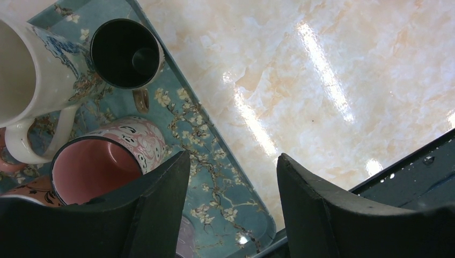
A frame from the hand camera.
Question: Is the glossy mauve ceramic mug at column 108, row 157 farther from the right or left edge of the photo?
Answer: right

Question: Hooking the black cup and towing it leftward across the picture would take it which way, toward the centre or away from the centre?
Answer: away from the centre

